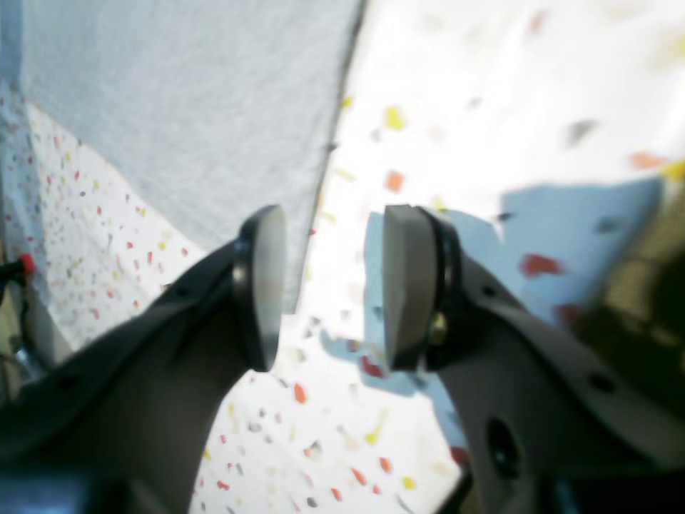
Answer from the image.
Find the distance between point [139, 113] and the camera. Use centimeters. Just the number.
27.0
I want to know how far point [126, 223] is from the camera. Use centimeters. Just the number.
33.2
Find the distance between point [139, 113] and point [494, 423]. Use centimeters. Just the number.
29.1
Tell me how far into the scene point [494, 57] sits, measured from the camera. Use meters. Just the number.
0.122
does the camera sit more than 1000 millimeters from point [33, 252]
no
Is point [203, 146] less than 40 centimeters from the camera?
yes
